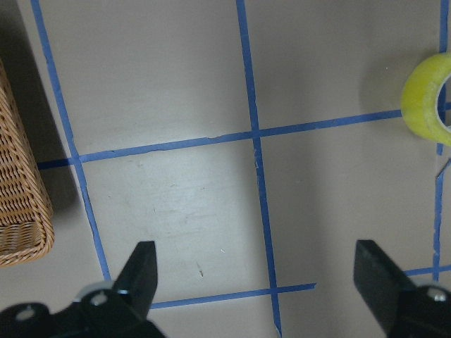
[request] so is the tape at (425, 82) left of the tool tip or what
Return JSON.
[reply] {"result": false}
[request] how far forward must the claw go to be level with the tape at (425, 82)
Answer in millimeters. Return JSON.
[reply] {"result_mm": 241}
